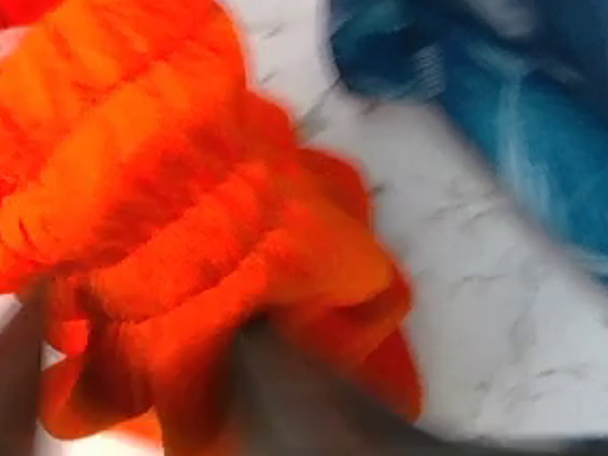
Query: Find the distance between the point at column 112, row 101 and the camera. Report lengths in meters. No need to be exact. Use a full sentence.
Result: Relative to the camera, the point at column 112, row 101 sits at a depth of 0.11 meters.
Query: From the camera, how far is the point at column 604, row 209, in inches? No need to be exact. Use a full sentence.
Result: The point at column 604, row 209 is at a depth of 14 inches.
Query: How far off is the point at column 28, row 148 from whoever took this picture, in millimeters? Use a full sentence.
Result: Along the camera's viewing axis, the point at column 28, row 148 is 112 millimeters out.
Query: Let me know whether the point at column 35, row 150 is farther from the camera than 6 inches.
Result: No
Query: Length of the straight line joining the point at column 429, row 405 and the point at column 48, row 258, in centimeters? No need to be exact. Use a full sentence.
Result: The segment joining the point at column 429, row 405 and the point at column 48, row 258 has a length of 30 centimeters.
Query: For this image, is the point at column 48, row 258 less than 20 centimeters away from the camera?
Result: Yes
